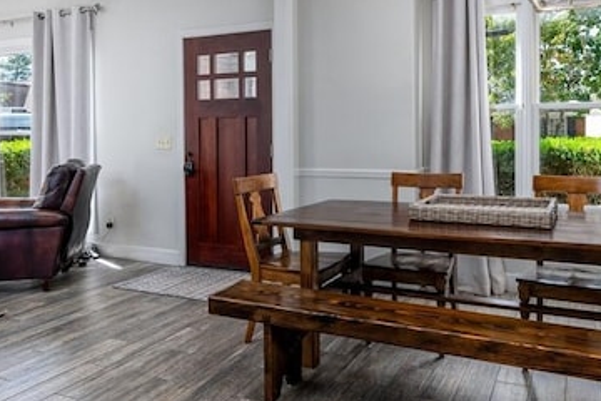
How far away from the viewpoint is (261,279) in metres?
2.91

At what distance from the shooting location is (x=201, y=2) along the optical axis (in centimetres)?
468

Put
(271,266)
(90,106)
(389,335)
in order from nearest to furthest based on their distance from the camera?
(389,335), (271,266), (90,106)

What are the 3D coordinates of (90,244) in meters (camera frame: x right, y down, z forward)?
(-2.06, 0.42, 5.42)

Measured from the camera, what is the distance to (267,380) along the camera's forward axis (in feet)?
7.73

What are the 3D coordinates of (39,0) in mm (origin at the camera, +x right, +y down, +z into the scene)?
(-2708, -2094, 5557)

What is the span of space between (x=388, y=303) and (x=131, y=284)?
2737 millimetres

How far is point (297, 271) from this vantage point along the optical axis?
277cm

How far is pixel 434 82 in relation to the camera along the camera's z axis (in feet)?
12.5

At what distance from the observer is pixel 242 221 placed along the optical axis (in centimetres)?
278

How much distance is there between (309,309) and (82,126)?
390cm

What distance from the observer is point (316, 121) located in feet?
13.6

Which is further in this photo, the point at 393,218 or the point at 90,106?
the point at 90,106

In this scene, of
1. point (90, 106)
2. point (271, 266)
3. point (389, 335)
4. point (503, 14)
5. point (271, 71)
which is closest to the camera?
point (389, 335)

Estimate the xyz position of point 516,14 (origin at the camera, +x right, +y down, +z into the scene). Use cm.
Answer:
(161, -139, 369)

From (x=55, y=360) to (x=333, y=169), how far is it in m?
2.23

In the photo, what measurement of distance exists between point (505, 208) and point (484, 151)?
1.46 meters

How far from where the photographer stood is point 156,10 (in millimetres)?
4906

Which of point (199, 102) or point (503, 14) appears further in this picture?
point (199, 102)

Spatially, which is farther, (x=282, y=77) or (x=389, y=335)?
(x=282, y=77)

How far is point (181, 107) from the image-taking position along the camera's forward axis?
4.87 metres

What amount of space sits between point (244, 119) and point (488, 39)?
2.13m

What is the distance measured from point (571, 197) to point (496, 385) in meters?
1.11
